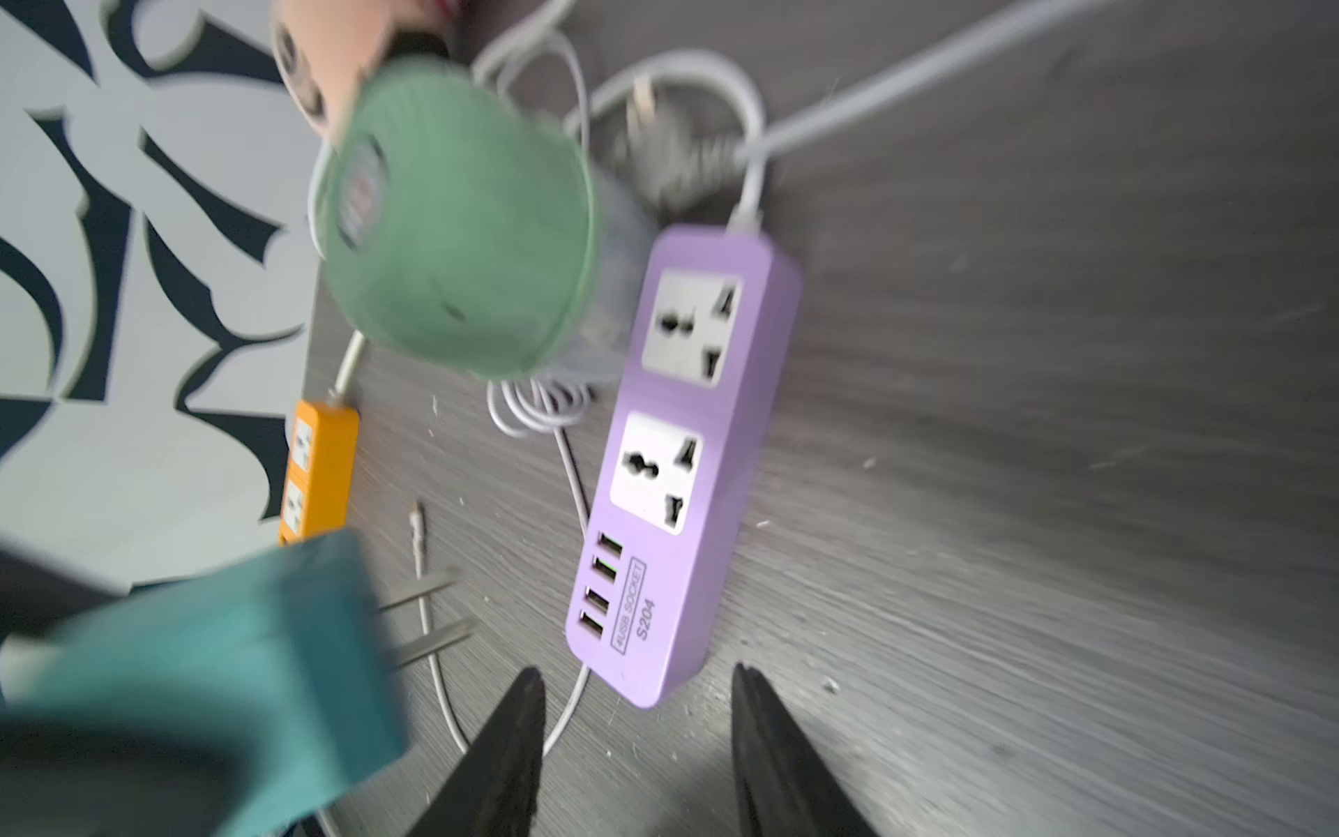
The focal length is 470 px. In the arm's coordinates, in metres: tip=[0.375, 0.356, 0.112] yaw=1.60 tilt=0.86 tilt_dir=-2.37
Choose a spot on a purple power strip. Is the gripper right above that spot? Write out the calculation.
Purple power strip: pixel (688, 463)
Where the gripper would land: (809, 602)
Offset right in the picture: about -0.029 m
Offset up in the picture: about 0.046 m
Picture right, in the arm's axes = (cos(yaw), sin(yaw)) = (cos(1.60), sin(1.60)) = (-0.029, 1.000)
Picture up, in the arm's axes = (-sin(yaw), cos(yaw)) = (-1.000, -0.029)
Move = offset right * picture right + offset up * picture up = -0.029 * (-0.029, 1.000) + 0.046 * (-1.000, -0.029) = (-0.045, -0.030) m
New position = tip + move = (0.375, 0.356) + (-0.045, -0.030) = (0.330, 0.326) m
Distance to move = sqrt((-0.045)^2 + (-0.030)^2) = 0.054 m
Lined up (within 0.02 m)? 0.054 >= 0.02, so no
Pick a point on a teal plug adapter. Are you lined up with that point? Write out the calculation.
Teal plug adapter: pixel (216, 666)
Where the gripper would land: (809, 602)
Offset right in the picture: about -0.042 m
Offset up in the picture: about 0.010 m (as if seen from straight overhead; perspective puts the point's pixel below the landing spot)
Picture right, in the arm's axes = (cos(yaw), sin(yaw)) = (cos(1.60), sin(1.60)) = (-0.029, 1.000)
Picture up, in the arm's axes = (-sin(yaw), cos(yaw)) = (-1.000, -0.029)
Move = offset right * picture right + offset up * picture up = -0.042 * (-0.029, 1.000) + 0.010 * (-1.000, -0.029) = (-0.009, -0.042) m
New position = tip + move = (0.375, 0.356) + (-0.009, -0.042) = (0.366, 0.314) m
Distance to move = sqrt((-0.009)^2 + (-0.042)^2) = 0.043 m
Lined up (within 0.02 m)? 0.043 >= 0.02, so no
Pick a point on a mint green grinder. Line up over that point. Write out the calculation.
Mint green grinder: pixel (464, 233)
Where the gripper would land: (809, 602)
Offset right in the picture: about -0.049 m
Offset up in the picture: about 0.099 m
Picture right, in the arm's axes = (cos(yaw), sin(yaw)) = (cos(1.60), sin(1.60)) = (-0.029, 1.000)
Picture up, in the arm's axes = (-sin(yaw), cos(yaw)) = (-1.000, -0.029)
Move = offset right * picture right + offset up * picture up = -0.049 * (-0.029, 1.000) + 0.099 * (-1.000, -0.029) = (-0.098, -0.052) m
New position = tip + move = (0.375, 0.356) + (-0.098, -0.052) = (0.277, 0.304) m
Distance to move = sqrt((-0.098)^2 + (-0.052)^2) = 0.111 m
Lined up to begin with (within 0.02 m)? 0.111 >= 0.02, so no
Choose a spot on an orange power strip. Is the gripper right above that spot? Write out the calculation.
Orange power strip: pixel (318, 472)
Where the gripper would land: (809, 602)
Offset right in the picture: about -0.374 m
Offset up in the picture: about 0.046 m
Picture right, in the arm's axes = (cos(yaw), sin(yaw)) = (cos(1.60), sin(1.60)) = (-0.029, 1.000)
Picture up, in the arm's axes = (-sin(yaw), cos(yaw)) = (-1.000, -0.029)
Move = offset right * picture right + offset up * picture up = -0.374 * (-0.029, 1.000) + 0.046 * (-1.000, -0.029) = (-0.035, -0.375) m
New position = tip + move = (0.375, 0.356) + (-0.035, -0.375) = (0.340, -0.019) m
Distance to move = sqrt((-0.035)^2 + (-0.375)^2) = 0.377 m
Lined up (within 0.02 m)? 0.377 >= 0.02, so no
